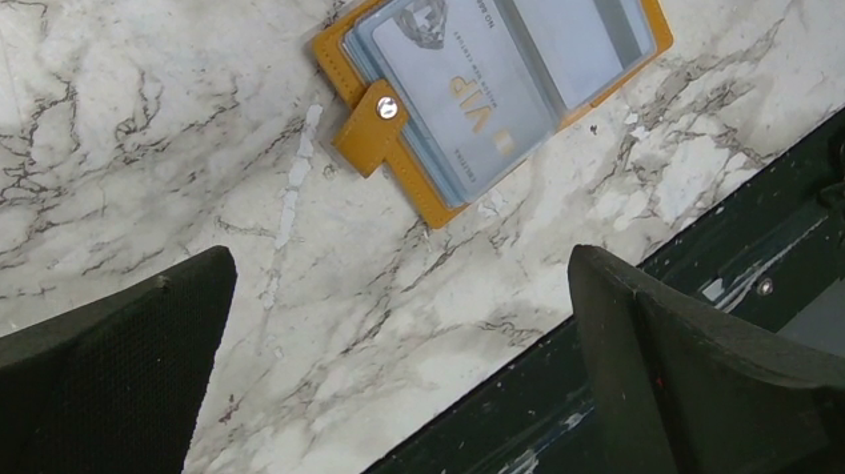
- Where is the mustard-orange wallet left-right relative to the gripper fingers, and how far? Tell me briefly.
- About 4.3cm right.
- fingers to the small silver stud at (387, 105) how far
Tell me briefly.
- I estimate 9.8cm.
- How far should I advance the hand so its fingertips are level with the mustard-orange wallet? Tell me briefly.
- Roughly 13.1cm.
